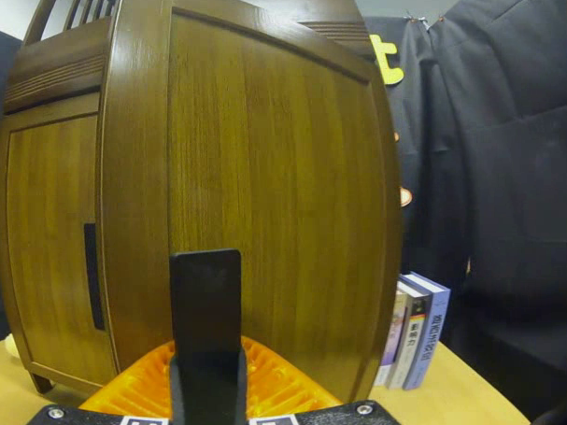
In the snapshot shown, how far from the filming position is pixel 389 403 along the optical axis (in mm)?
437

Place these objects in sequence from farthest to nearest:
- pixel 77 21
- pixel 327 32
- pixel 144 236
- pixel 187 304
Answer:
pixel 77 21, pixel 327 32, pixel 144 236, pixel 187 304

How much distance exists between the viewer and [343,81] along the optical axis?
244mm

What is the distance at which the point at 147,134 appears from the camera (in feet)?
0.447

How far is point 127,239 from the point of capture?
13.5cm

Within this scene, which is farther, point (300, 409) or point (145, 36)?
point (145, 36)

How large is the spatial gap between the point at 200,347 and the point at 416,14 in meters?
1.652

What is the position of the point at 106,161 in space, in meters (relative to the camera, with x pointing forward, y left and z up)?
(0.126, 0.086, 0.029)

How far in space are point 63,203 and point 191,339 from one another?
31.9cm

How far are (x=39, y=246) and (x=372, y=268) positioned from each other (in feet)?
1.363

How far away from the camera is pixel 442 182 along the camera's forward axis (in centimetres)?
98.4

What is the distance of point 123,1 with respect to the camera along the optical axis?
4.64 inches

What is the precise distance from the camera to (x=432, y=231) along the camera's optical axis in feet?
3.317

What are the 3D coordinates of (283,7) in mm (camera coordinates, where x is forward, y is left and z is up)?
(302, -20, 293)

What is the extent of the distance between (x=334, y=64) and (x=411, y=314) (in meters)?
0.451

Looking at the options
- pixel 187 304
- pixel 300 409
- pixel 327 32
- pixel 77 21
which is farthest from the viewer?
pixel 77 21

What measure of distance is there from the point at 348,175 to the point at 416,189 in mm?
870

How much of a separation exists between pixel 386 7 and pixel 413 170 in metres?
0.955

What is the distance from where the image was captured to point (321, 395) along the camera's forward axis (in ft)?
0.276

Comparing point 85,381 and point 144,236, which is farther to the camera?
point 85,381

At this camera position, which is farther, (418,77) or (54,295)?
(418,77)

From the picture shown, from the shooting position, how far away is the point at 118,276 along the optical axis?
13.2cm

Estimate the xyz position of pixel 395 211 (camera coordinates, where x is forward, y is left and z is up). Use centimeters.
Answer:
(31.4, -12.4, 0.0)
